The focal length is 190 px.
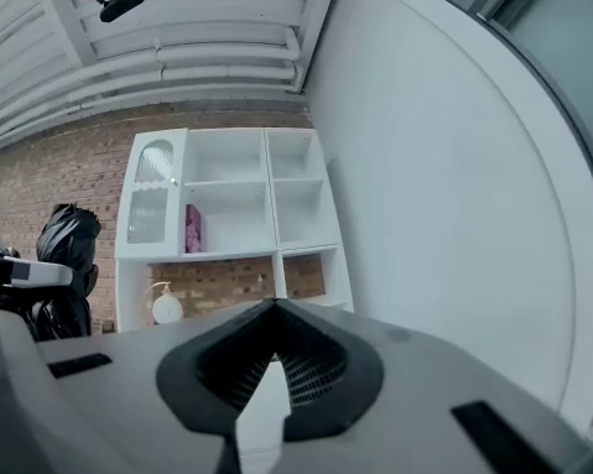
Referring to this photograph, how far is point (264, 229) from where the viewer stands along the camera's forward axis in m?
1.039

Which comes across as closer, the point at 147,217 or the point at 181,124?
the point at 147,217

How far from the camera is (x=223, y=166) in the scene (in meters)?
1.041

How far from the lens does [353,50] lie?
71.9 centimetres

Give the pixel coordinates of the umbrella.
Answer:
[66, 241]

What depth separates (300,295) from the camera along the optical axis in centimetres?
109.7

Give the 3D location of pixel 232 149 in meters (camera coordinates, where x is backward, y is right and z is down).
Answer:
(-0.985, -0.379, -0.519)

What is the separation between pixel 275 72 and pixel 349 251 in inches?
53.96

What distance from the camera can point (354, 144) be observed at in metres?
0.938

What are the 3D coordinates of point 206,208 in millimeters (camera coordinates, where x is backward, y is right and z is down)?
(-975, -512, -154)

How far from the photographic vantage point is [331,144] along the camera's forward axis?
46.31 inches

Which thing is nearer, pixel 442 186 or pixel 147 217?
pixel 442 186

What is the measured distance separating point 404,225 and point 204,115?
1.534 m

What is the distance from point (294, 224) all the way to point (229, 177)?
1.577 feet

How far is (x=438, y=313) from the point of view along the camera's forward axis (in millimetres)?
572

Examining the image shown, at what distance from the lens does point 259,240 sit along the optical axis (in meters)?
1.023

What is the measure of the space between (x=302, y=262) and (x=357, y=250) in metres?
0.326

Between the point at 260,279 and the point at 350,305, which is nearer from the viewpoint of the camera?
the point at 350,305
